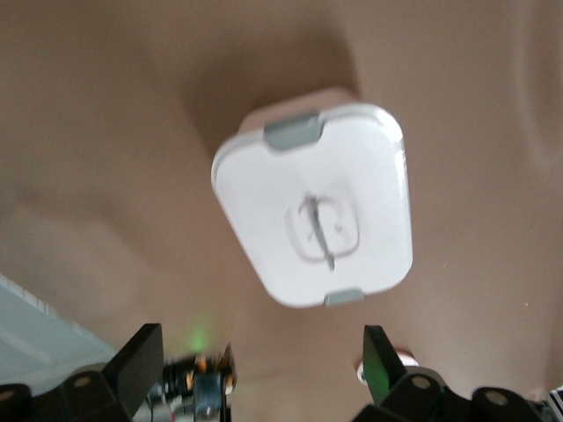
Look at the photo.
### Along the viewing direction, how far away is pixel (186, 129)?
54.4 cm

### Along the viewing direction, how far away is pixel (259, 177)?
41.7 cm

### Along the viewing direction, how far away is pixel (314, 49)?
47.3 cm

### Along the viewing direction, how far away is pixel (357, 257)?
51.0 cm

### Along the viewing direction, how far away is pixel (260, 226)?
46.9 cm

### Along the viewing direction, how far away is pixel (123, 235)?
68.2 cm

